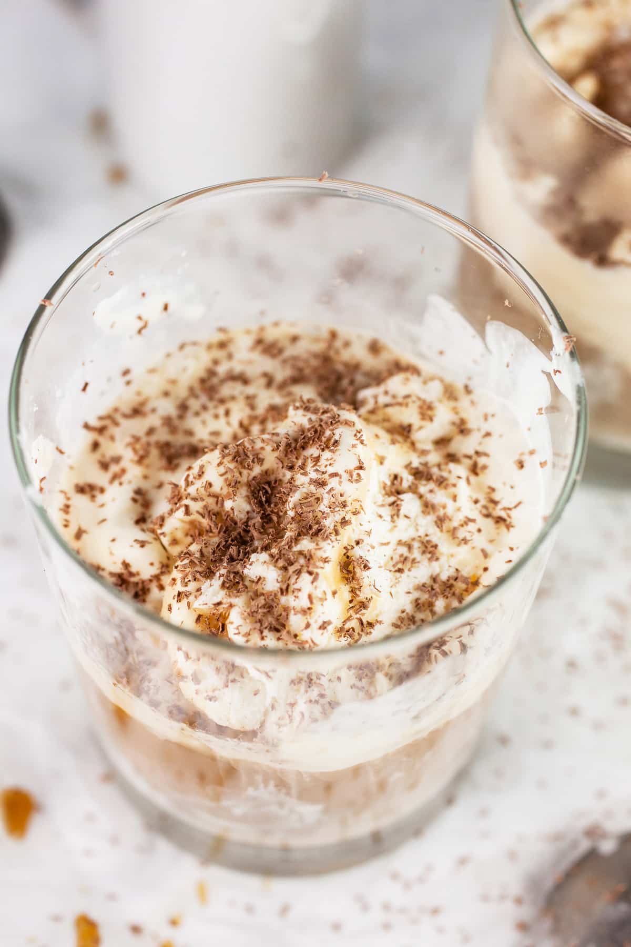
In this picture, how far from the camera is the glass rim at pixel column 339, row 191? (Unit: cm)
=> About 25.9cm
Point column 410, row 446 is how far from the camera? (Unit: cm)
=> About 26.5cm
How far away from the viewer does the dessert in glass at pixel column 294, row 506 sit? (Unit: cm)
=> About 24.0cm
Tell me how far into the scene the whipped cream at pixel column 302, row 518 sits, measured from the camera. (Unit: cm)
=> About 23.8cm
